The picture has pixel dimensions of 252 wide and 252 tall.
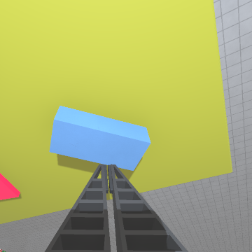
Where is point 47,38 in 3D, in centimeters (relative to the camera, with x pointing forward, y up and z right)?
(10.9, 6.0, -5.3)

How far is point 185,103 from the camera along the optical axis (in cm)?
15.1

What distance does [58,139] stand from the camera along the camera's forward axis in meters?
0.135

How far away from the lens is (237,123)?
115.1 cm

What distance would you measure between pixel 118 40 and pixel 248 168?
62.36 inches

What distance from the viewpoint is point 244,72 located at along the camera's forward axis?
96.0 centimetres

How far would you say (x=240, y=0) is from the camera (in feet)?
2.537

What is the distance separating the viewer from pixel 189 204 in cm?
167.0

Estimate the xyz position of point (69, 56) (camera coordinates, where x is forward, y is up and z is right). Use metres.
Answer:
(0.118, 0.050, -0.041)

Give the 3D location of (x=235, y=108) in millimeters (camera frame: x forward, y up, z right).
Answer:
(1086, 94, 585)

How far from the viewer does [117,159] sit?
6.07 inches

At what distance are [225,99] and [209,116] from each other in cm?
99.9

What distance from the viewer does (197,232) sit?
201.6 centimetres

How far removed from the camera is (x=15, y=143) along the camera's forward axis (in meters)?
0.160
